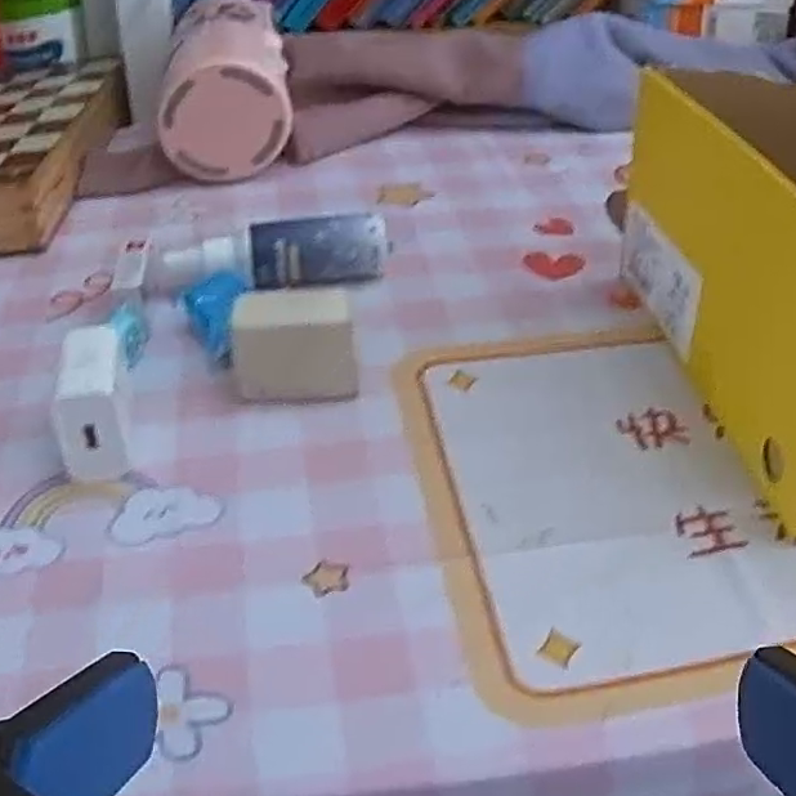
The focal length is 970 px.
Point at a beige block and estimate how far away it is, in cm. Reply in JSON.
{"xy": [293, 344], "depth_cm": 40.4}
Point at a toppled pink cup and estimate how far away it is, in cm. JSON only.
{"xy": [227, 89], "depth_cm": 56.8}
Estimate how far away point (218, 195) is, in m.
0.60
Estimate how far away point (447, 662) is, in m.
0.31
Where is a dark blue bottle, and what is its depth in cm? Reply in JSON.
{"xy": [317, 250], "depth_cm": 48.7}
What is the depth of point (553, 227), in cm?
56.6
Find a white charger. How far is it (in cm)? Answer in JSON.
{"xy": [90, 420], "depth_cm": 35.9}
